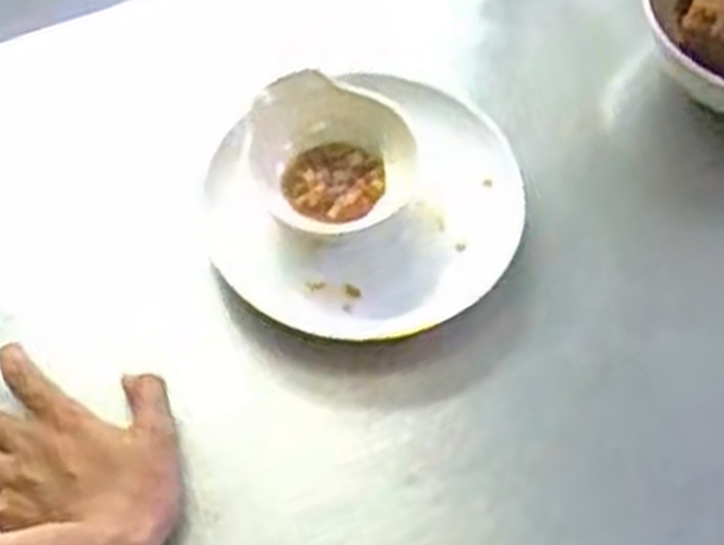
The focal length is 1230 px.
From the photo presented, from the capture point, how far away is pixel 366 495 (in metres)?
0.700

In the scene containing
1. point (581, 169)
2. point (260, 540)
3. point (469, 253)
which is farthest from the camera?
point (581, 169)

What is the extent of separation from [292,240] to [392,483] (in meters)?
0.169

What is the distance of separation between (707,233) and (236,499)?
36.8 centimetres

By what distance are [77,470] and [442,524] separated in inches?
7.99

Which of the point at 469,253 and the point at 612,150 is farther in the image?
the point at 612,150

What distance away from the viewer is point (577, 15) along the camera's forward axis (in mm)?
948

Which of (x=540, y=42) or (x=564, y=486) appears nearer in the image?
(x=564, y=486)

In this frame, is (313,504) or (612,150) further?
(612,150)

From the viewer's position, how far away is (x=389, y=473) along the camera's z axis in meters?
0.707

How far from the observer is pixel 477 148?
79.3 cm

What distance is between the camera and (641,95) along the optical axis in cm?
91.1

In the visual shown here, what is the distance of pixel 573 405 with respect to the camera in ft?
2.416

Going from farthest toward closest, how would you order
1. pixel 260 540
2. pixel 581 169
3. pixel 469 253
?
pixel 581 169 → pixel 469 253 → pixel 260 540

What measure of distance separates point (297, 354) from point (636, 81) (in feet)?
1.139

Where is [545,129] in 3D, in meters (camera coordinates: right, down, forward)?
(0.134, -0.105, 0.913)

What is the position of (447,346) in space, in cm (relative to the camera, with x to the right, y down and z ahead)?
(5.2, 4.5, 75.8)

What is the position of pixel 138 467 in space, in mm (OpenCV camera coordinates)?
(-119, 104, 652)

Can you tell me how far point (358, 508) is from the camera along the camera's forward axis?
2.286ft

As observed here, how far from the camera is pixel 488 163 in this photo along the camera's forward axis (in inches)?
31.12

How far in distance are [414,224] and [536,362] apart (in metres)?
0.114

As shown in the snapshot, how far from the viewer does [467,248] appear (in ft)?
2.540

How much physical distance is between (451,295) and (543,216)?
0.136 m
